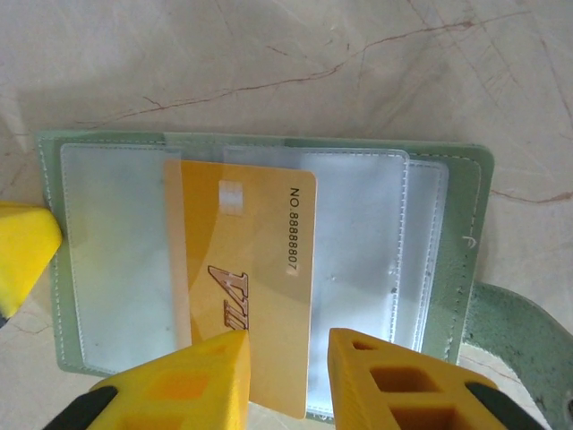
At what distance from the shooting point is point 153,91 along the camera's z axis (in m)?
0.120

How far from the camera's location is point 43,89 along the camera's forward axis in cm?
13.1

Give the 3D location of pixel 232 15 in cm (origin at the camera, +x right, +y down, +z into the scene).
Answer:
(-1.5, -6.2, 10.7)

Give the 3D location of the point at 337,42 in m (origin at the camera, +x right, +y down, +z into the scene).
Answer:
(0.016, -0.050, 0.102)

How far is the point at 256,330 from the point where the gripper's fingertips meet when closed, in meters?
0.026

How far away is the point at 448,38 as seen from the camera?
0.094 m

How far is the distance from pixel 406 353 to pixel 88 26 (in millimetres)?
141

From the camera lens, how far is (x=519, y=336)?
97 mm

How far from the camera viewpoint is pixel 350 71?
0.336ft

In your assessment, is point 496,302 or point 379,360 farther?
point 496,302

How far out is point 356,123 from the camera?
10.6cm

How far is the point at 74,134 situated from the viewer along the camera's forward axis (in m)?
0.133

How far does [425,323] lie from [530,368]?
2.7 cm

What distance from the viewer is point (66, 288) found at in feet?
0.504

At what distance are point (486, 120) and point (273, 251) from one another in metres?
0.071

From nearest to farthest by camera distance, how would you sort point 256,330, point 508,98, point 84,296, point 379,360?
point 379,360 → point 508,98 → point 256,330 → point 84,296

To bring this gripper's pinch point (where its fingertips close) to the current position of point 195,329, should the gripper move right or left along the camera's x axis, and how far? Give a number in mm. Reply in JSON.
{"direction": "left", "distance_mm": 34}

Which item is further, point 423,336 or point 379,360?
point 423,336

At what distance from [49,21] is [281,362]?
0.144 metres

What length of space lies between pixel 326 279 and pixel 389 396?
0.173ft

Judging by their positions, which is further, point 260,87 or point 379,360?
point 260,87

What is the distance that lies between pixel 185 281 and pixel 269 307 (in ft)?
0.113

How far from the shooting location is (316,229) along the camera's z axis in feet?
0.351

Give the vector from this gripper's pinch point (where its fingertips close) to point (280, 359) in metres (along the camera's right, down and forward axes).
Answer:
(-0.002, 0.012, 0.023)

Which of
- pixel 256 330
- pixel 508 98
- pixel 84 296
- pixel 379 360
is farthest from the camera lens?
pixel 84 296

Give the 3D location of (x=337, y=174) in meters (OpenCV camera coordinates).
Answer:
(0.016, -0.012, 0.101)

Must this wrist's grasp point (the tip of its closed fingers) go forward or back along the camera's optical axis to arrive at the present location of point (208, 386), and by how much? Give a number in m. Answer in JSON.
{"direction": "back", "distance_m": 0.028}
